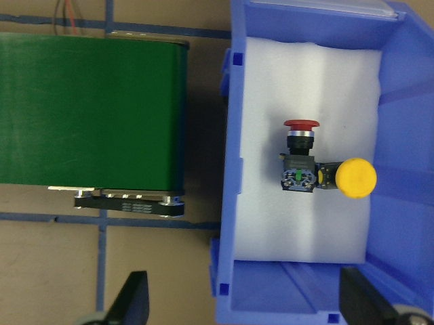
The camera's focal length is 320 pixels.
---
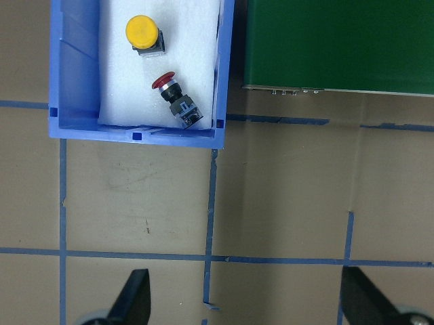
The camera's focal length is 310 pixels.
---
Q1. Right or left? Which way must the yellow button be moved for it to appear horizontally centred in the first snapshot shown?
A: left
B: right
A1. A

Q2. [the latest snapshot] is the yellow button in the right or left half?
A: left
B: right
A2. A

